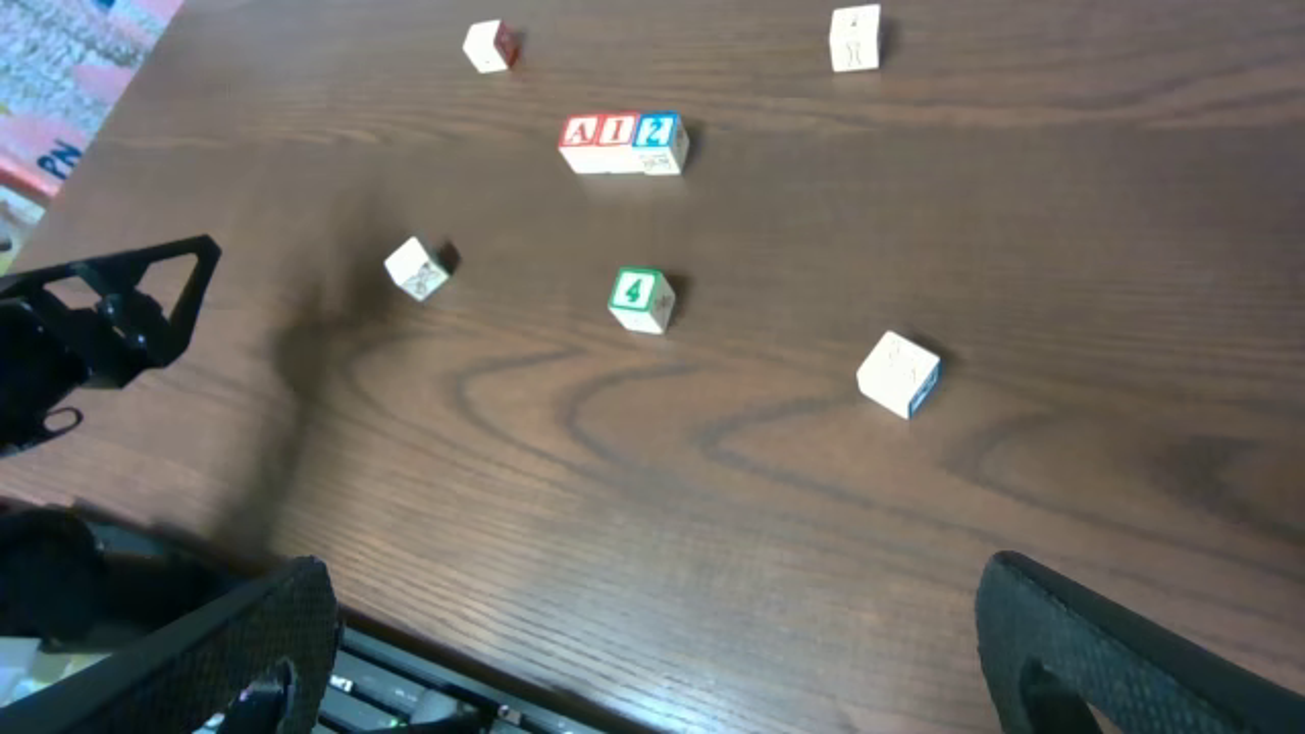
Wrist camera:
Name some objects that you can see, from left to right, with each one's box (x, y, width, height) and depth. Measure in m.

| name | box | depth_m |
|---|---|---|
| white number cube | [385, 237, 64, 65] | 0.492 |
| white number cube | [463, 20, 55, 53] | 0.569 |
| white number cube | [610, 267, 65, 67] | 0.409 |
| white number cube | [632, 112, 57, 63] | 0.454 |
| white number cube | [856, 330, 84, 90] | 0.338 |

